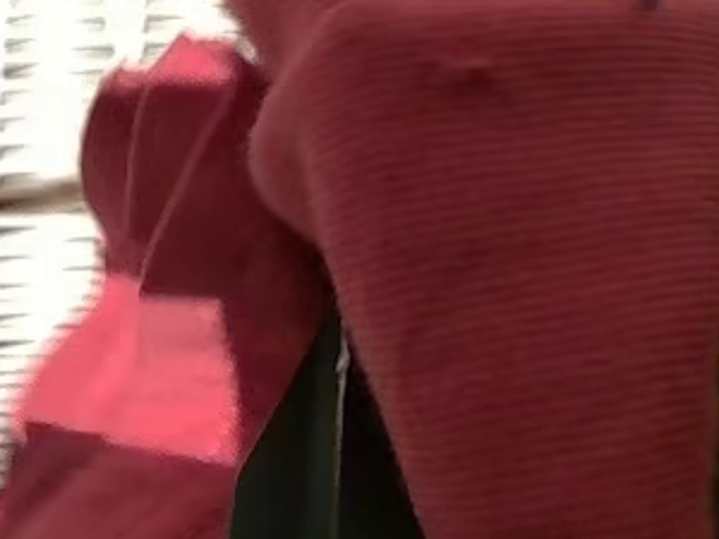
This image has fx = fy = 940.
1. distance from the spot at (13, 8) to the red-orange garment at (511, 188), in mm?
133 mm
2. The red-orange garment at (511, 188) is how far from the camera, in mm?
67 mm
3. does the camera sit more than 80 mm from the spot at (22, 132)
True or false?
True
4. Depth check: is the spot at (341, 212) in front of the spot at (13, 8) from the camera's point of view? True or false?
True
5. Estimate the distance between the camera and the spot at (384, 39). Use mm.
67 mm
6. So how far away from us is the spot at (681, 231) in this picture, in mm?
67 mm
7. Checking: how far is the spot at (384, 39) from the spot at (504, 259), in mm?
18 mm
